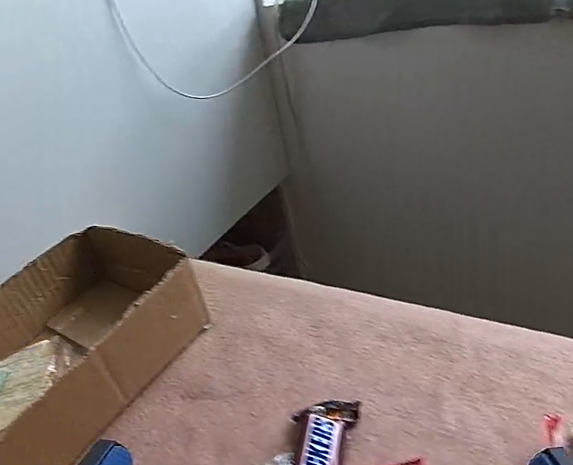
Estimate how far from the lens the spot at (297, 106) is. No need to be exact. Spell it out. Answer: Eighty-two centimetres
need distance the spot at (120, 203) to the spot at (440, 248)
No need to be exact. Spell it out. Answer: Fifty-two centimetres
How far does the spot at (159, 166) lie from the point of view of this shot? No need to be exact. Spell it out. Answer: Sixty-four centimetres
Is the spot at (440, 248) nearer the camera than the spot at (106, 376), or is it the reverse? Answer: The spot at (106, 376)
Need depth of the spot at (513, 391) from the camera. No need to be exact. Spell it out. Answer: Twenty-six centimetres
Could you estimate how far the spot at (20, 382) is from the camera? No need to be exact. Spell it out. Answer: Thirty centimetres
